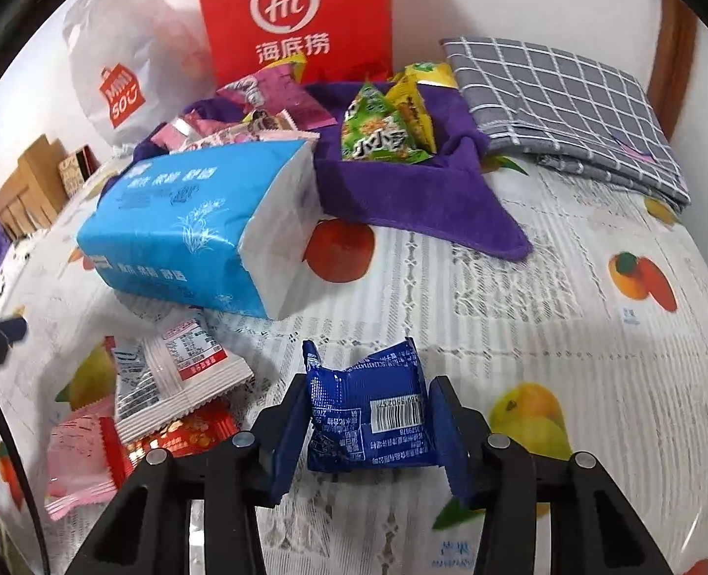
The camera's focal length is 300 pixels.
The scene depth at the purple towel seen at x=415, y=202 is 0.172 meters.
Measured from the camera, the closer of the surface at x=485, y=123 and the blue tissue pack seen at x=194, y=232 is the blue tissue pack seen at x=194, y=232.
The surface at x=140, y=147 and the surface at x=179, y=97 differ in depth, and the closer of them is the surface at x=140, y=147.
The scene depth at the surface at x=556, y=533 is 0.044 meters.
Comparing how far the surface at x=417, y=517 and the surface at x=165, y=110 are from the camera, the nearer is the surface at x=417, y=517.
The camera's distance to the surface at x=295, y=389 comes out to 0.104 meters.
